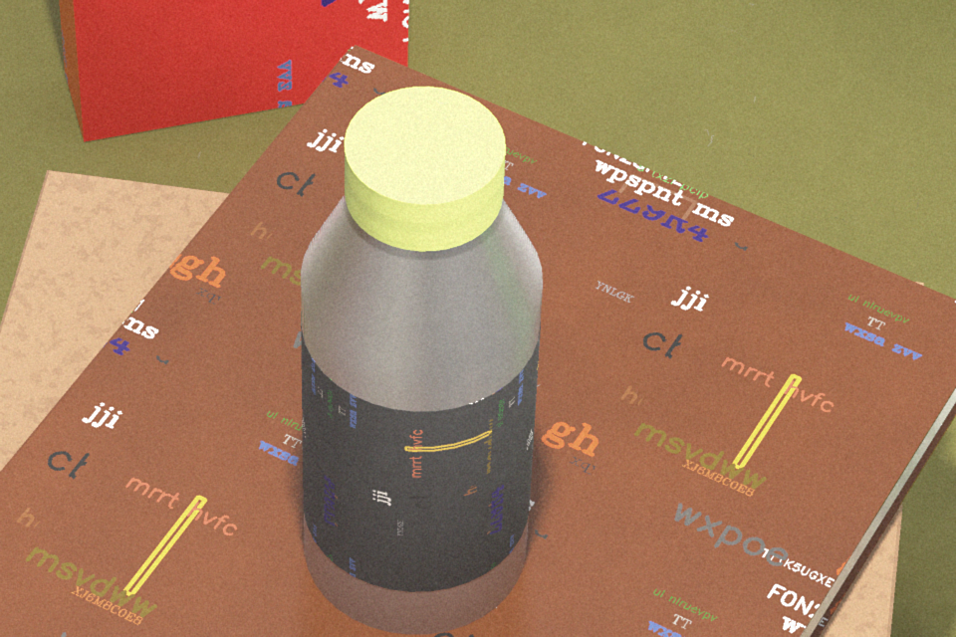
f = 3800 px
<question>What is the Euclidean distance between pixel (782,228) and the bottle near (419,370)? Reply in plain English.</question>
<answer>About 165 mm, straight-line.</answer>
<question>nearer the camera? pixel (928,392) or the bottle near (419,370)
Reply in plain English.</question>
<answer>The bottle near (419,370).</answer>
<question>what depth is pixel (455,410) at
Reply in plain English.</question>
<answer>I'd say 732 mm.</answer>
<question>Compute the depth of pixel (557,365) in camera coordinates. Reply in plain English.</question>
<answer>Maybe 834 mm.</answer>
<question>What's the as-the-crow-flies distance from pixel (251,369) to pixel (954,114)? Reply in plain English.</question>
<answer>Around 281 mm.</answer>
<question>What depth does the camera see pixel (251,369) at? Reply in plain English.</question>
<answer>Roughly 831 mm from the viewpoint.</answer>
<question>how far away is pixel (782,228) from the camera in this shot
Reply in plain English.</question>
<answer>863 mm, roughly.</answer>
